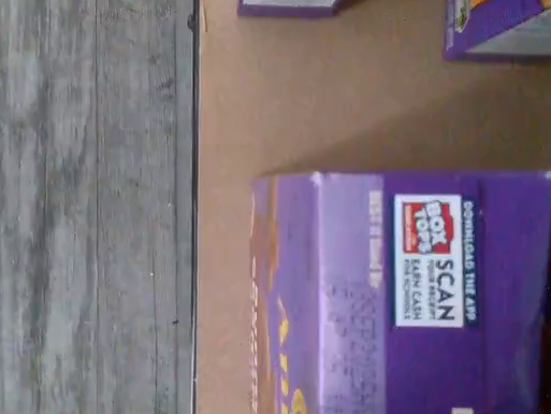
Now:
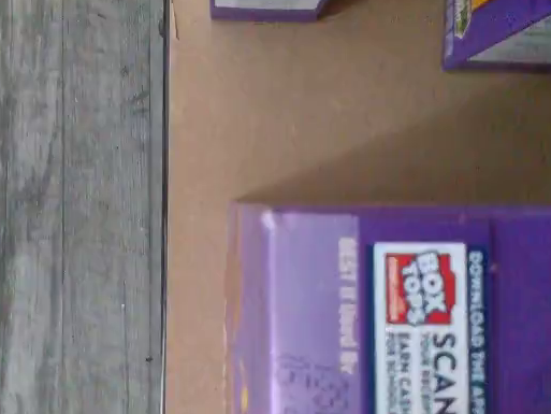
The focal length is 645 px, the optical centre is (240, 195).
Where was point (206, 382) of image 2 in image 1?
[232, 338]
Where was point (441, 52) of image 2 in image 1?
[443, 43]
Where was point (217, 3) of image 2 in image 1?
[245, 1]
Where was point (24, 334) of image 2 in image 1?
[62, 299]
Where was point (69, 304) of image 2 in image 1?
[103, 272]
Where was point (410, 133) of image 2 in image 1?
[415, 117]
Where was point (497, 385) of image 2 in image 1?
[484, 297]
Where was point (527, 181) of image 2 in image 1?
[519, 160]
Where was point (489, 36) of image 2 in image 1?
[485, 31]
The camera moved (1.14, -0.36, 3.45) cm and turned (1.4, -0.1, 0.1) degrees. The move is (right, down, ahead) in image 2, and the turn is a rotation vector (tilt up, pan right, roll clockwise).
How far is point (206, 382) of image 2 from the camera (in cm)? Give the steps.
Same point in image 1: (232, 338)
Lens distortion: small
Corrected for the turn = (232, 338) rotated by (-1.4, 0.1, -0.1) degrees = (233, 355)
Parallax in x = 233 − 206 = 27 px
Pixels from centre = 233 − 240 = -7 px
Depth = (focal length × move right − pixels from centre × move ahead) / parallax = (645 × 1.14 − (-7) × 3.45) / 27 = (735.3 − (-24.15)) / 27 = 759.45 / 27 = 28.1 cm
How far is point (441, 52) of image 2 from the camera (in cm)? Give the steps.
Same point in image 1: (443, 43)
Lens distortion: small
Corrected for the turn = (443, 43) rotated by (-1.4, 0.1, -0.1) degrees = (443, 59)
Parallax in y = 59 − 52 = 7 px, too small to triangulate
Depth ≈ 29.1 cm
